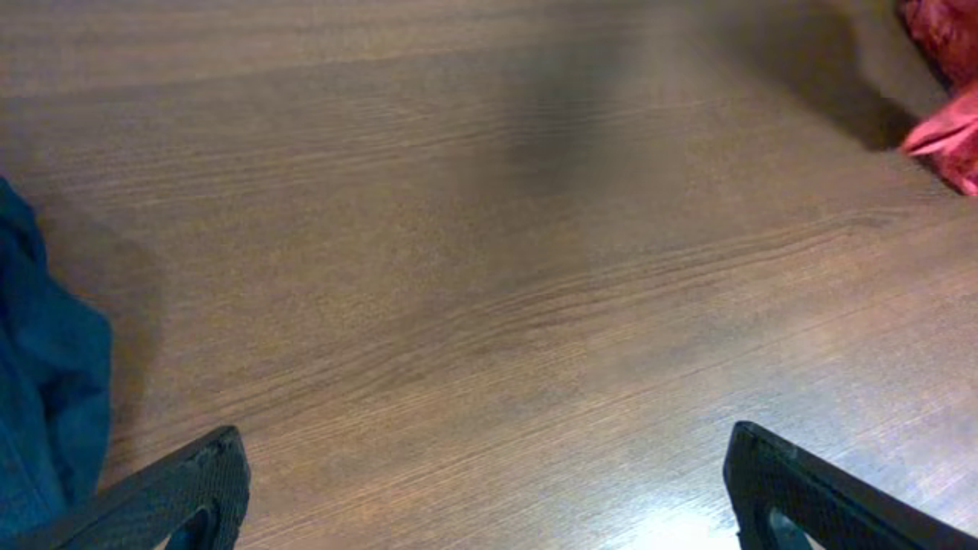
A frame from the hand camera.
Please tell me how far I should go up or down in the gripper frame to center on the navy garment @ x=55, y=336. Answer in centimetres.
The gripper should go 7.9 cm down.
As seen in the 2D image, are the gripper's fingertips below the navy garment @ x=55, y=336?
Yes.
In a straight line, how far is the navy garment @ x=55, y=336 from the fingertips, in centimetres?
That's about 30.1 cm.
